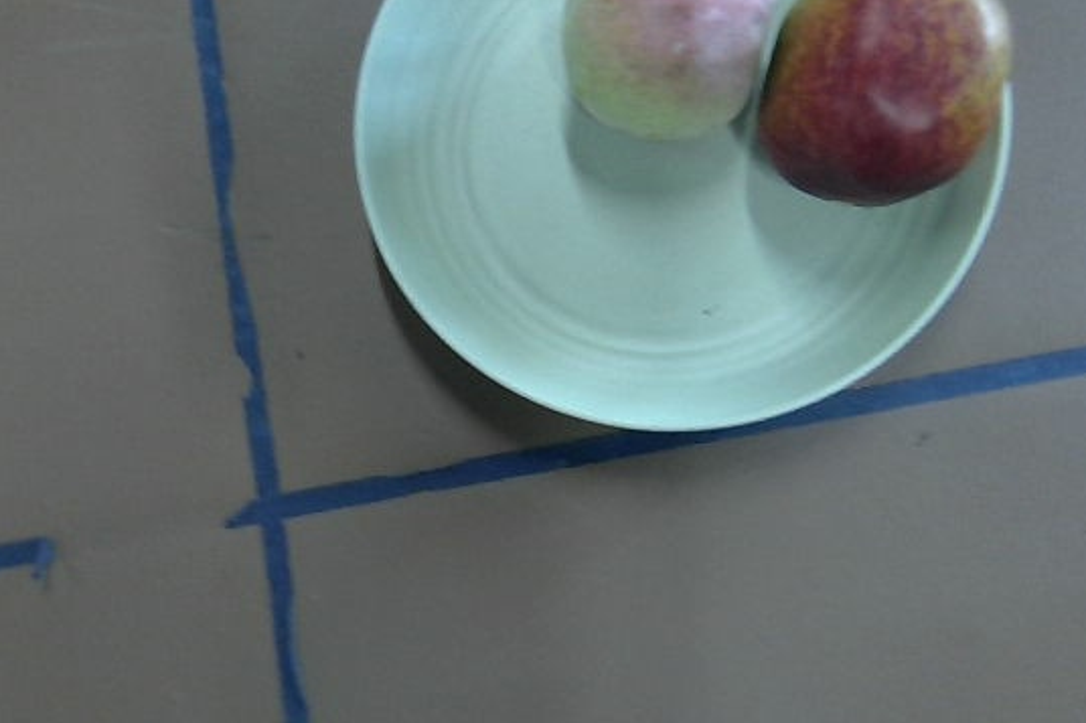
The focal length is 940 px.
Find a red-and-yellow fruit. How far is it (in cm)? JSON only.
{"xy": [886, 79], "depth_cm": 28.1}
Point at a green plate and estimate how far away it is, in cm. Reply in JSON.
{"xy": [529, 242], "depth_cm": 35.8}
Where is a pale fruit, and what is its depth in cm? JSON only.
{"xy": [673, 9], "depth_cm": 29.4}
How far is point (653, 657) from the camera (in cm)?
34.6
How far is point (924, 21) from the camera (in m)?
0.28
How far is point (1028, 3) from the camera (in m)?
0.35
